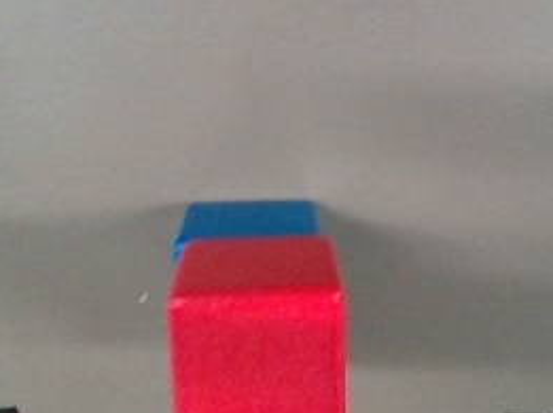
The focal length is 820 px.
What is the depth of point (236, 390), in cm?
23.6
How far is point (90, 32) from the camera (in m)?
0.303
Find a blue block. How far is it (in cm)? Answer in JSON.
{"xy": [246, 221], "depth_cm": 29.7}
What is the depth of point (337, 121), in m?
0.314
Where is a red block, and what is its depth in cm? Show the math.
Location: (259, 344)
Opposite edges: (170, 346), (344, 339)
Apparent size = sqrt((344 - 170)**2 + (346 - 339)**2) = 174 px
Actual size ~ 4.9 cm
Depth = focal length * actual size / apparent size = 820 * 4.9 / 174 = 23.1 cm
